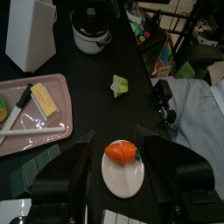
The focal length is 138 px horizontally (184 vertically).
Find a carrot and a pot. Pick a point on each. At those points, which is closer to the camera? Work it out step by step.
Carrot: at (122, 152), depth ≈ 24.6 cm
Pot: at (91, 37), depth ≈ 32.5 cm
Comparison: 24.6 < 32.5
Closer: carrot
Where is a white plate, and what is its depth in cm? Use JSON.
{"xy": [122, 179], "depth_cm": 25.1}
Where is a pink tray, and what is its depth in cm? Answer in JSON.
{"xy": [39, 139], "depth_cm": 25.3}
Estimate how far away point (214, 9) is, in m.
1.423
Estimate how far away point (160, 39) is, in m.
0.668
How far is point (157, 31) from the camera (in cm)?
68.3
